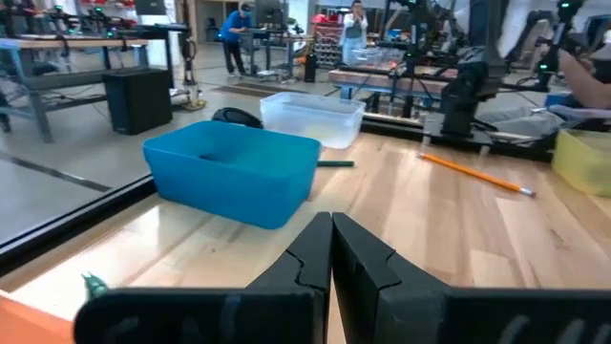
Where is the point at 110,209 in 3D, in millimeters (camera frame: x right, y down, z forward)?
(-213, 38, 332)

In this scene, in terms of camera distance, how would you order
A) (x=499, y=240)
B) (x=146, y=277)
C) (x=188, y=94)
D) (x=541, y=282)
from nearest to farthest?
(x=146, y=277)
(x=541, y=282)
(x=499, y=240)
(x=188, y=94)

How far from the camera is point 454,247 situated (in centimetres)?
32.2

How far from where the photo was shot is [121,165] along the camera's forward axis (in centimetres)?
243.9

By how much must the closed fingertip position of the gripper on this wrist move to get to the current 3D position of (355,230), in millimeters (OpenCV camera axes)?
(3, -3, -22)

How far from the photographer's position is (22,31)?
2.760 m

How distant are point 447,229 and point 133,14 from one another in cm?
434.5

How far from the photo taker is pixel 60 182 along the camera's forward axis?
213.0 cm

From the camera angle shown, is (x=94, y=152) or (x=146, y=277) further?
(x=94, y=152)

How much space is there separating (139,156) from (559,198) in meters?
2.822

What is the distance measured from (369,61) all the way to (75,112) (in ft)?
11.482

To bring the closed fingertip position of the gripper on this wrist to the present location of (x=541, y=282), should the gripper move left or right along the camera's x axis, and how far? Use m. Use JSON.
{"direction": "right", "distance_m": 0.205}

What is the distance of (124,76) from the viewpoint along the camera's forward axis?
2816mm

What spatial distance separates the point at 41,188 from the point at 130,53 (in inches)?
80.01

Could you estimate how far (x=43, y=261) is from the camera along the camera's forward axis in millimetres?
267

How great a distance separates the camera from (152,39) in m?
3.537

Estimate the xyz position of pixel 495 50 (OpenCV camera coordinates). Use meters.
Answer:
(0.330, -0.219, 0.540)

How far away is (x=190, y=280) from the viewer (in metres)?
0.259

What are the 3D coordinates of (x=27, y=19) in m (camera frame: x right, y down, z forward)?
(-2.549, -1.410, 2.791)

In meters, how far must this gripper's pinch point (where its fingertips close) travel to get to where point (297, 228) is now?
0.231

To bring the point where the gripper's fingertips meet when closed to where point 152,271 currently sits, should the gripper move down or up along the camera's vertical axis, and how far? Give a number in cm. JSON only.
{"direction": "down", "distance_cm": 6.5}

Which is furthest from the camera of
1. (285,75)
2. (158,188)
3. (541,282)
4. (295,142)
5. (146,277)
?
(285,75)

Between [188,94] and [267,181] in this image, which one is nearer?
[267,181]

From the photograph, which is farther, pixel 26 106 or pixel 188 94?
pixel 188 94

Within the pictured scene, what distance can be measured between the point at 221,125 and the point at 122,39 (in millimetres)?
3611

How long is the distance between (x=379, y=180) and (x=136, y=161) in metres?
2.568

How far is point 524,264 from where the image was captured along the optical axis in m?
0.302
